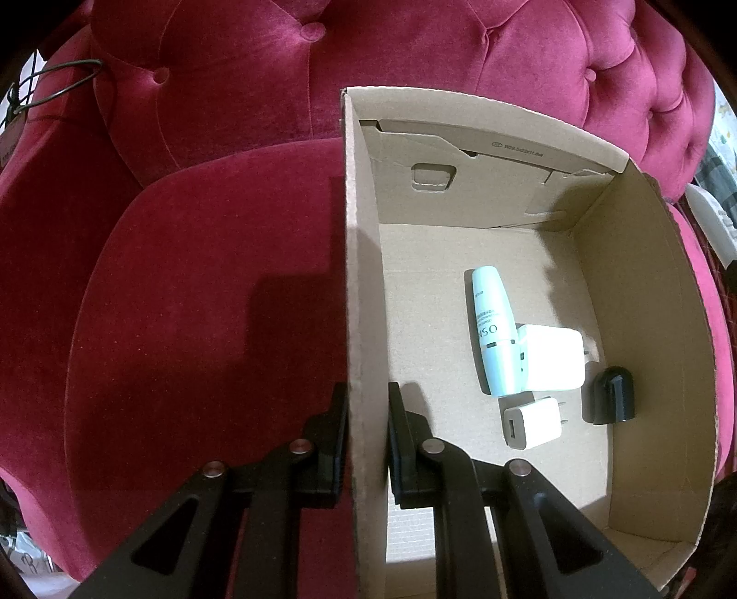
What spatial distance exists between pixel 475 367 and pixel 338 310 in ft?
0.328

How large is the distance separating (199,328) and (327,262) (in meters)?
0.110

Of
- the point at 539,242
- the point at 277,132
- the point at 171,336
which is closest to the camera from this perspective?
the point at 171,336

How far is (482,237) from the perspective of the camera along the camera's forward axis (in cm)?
21.3

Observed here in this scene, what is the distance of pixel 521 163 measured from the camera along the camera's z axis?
14.9 cm

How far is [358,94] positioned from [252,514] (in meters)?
0.173

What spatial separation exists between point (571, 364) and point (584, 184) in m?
0.141

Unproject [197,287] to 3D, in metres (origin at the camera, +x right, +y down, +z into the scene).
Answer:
(-0.134, -0.024, 0.200)

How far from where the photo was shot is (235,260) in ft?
0.688

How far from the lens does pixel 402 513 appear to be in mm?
145

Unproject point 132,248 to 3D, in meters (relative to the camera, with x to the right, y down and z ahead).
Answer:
(-0.247, -0.075, 0.222)

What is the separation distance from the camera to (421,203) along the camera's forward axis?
19.3 centimetres

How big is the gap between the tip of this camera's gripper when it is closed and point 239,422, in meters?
0.092

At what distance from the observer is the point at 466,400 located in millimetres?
170

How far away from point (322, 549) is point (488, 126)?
27.2 centimetres

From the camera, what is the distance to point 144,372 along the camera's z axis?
0.173 meters

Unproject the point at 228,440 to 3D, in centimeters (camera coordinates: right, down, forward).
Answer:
(-8.8, 7.9, 15.7)

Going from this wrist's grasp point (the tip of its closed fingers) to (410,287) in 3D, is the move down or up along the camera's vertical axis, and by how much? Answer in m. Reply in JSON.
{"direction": "up", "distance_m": 0.056}

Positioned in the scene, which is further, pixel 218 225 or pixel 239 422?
pixel 218 225

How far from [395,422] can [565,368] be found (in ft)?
0.439

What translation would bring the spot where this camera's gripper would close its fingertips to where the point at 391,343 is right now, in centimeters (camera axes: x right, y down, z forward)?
(1.8, -1.8, 5.2)

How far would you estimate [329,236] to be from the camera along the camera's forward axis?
0.712 ft

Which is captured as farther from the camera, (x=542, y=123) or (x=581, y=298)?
(x=581, y=298)

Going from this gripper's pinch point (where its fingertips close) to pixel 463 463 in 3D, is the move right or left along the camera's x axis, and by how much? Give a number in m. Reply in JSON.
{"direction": "right", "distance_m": 0.028}

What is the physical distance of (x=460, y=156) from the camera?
15.0 cm

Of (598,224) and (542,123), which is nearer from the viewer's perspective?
(542,123)

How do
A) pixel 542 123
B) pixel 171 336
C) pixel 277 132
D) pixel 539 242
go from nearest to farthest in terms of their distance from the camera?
pixel 542 123 → pixel 171 336 → pixel 539 242 → pixel 277 132
